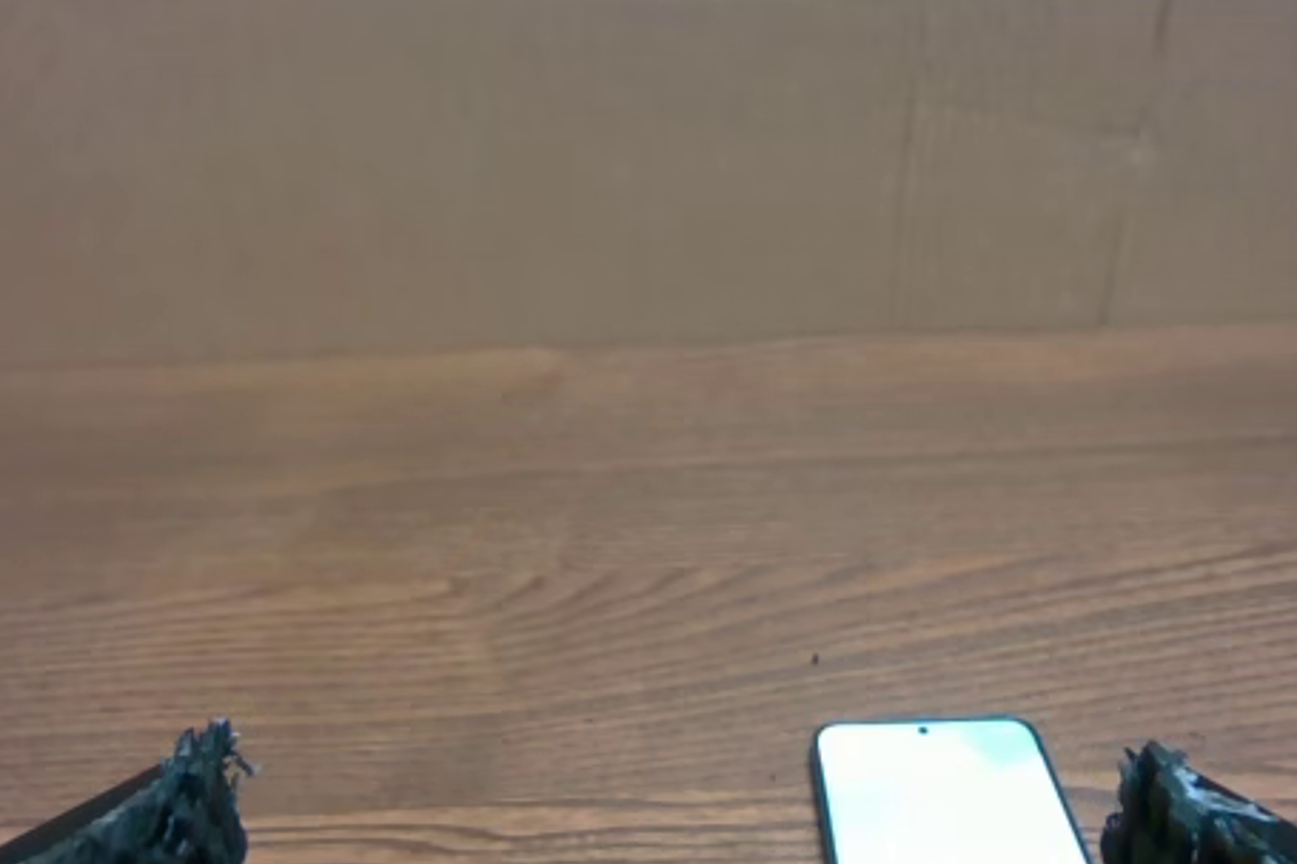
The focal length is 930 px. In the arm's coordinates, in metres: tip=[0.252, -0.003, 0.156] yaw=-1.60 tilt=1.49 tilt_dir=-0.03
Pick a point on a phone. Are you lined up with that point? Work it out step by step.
Phone: at (959, 862)
Where the gripper would land if lowered vertically: below the image
Error right in the image ≈ 0.079 m
Error up in the image ≈ 0.109 m
Image right, in the arm's axes = (cos(yaw), sin(yaw)) = (cos(-1.60), sin(-1.60)) = (-0.029, -1.000)
Image up, in the arm's axes = (-sin(yaw), cos(yaw)) = (1.000, -0.029)
Move = error right × image right + error up × image up = 0.079 × (-0.029, -1.000) + 0.109 × (1.000, -0.029) = (0.107, -0.082) m
Target = tip + move = (0.252, -0.003) + (0.107, -0.082) = (0.359, -0.085) m
Length of the move = √(0.107² + (-0.082)²) = 0.135 m
Lined up (within 0.02 m)? 0.135 ≥ 0.02, so no
